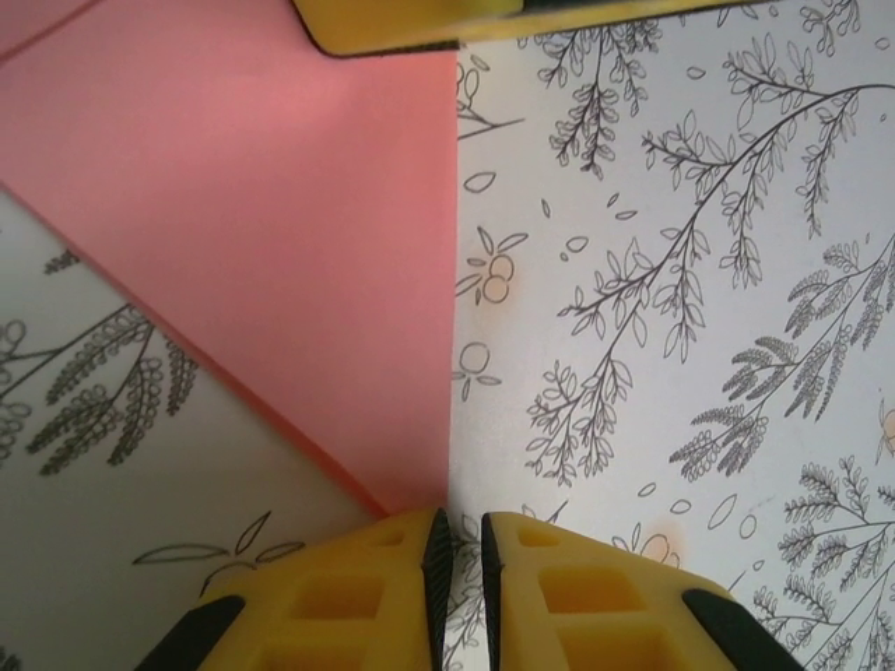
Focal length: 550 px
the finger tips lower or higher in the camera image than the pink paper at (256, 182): lower
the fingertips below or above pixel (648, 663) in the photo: above
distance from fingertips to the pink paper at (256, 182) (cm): 7
